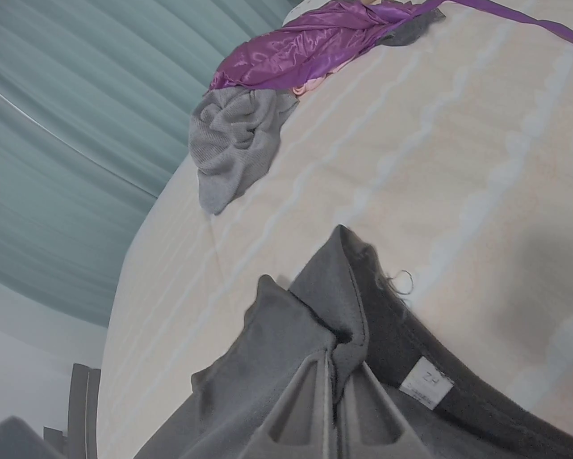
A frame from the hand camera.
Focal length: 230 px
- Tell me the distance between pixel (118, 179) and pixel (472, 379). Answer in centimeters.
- Roughly 183.9 centimeters
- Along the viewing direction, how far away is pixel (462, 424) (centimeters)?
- Roughly 6.1 centimeters
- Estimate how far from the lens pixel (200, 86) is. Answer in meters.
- Roughly 1.253 meters
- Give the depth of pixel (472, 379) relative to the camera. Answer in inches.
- Roughly 2.7 inches
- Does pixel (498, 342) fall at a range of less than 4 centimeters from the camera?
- No
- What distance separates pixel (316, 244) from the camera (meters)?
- Roughly 0.179 meters
